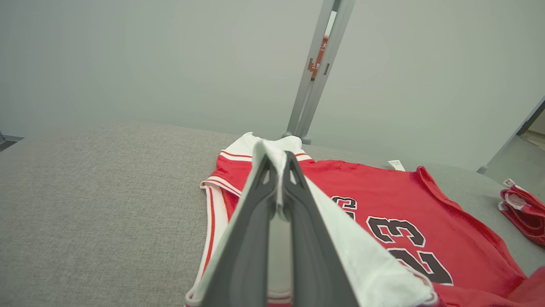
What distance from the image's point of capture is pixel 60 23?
0.514 metres

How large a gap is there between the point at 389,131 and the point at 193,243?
80.5cm

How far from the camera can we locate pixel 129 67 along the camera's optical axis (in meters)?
0.593

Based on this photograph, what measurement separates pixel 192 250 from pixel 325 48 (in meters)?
0.620

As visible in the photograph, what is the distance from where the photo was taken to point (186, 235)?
210 mm

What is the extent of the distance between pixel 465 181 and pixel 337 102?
40.8 centimetres

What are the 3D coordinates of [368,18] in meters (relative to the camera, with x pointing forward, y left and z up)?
(0.583, -0.279, 0.364)

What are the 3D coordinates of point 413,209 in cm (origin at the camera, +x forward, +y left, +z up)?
(32.0, -22.4, -10.1)

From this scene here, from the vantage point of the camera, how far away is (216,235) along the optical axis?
0.703 ft

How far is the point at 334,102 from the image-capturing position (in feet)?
2.319

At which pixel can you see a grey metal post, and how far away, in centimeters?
(321,74), 65.3 centimeters

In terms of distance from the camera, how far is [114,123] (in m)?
0.367

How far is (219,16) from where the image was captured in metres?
0.552

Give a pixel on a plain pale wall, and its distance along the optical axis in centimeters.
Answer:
(128, 55), 57.5 centimeters

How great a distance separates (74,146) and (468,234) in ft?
1.930

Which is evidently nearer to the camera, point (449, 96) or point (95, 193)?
point (95, 193)

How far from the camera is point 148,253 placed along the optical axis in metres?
0.188

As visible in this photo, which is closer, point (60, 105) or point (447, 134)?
point (60, 105)

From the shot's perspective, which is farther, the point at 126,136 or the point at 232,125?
the point at 232,125
